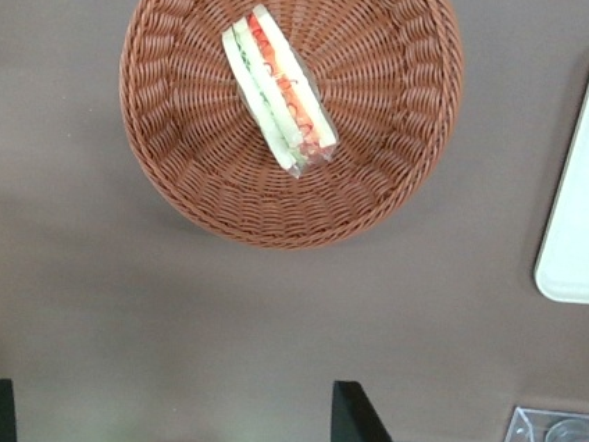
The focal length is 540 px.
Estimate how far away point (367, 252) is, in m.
0.57
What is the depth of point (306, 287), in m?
0.59
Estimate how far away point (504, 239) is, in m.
0.55
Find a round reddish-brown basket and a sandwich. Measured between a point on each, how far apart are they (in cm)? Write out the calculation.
Round reddish-brown basket: pixel (188, 139), depth ≈ 53.1 cm
Sandwich: pixel (279, 93), depth ≈ 42.5 cm
Difference in the image plane ≈ 8.1 cm
Depth difference = 53.1 - 42.5 = 10.6 cm
Straight-line distance = sqrt(difference in the image plane^2 + depth difference^2) = sqrt(8.1^2 + 10.6^2) = 13.3 cm
